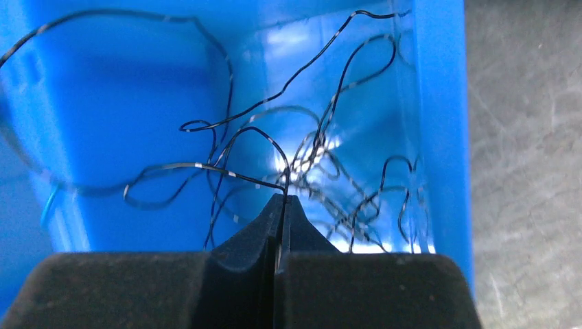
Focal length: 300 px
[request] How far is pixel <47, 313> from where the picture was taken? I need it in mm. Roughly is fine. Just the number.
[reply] 29
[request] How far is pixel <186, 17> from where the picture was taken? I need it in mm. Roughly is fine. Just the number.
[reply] 149
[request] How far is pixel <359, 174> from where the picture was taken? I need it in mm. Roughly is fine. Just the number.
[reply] 194
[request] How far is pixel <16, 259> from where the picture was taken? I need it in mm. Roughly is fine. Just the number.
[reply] 219
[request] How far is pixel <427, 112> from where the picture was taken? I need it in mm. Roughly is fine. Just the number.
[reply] 78
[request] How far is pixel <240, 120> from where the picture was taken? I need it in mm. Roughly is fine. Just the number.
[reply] 212
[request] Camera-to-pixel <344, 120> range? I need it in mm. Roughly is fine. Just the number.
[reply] 190
